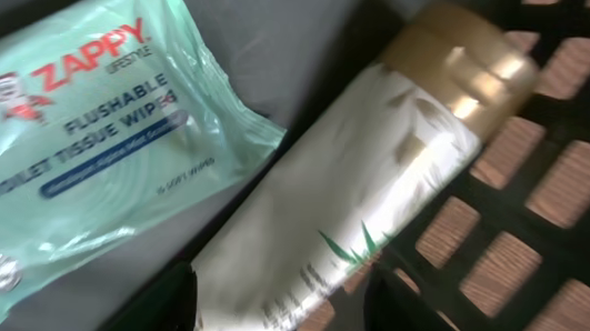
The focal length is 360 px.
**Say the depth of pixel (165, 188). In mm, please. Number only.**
125

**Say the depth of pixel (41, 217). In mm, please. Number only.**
113

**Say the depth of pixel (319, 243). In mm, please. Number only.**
132

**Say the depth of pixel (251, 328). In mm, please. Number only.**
141

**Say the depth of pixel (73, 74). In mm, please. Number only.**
106

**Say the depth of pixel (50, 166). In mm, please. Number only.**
109

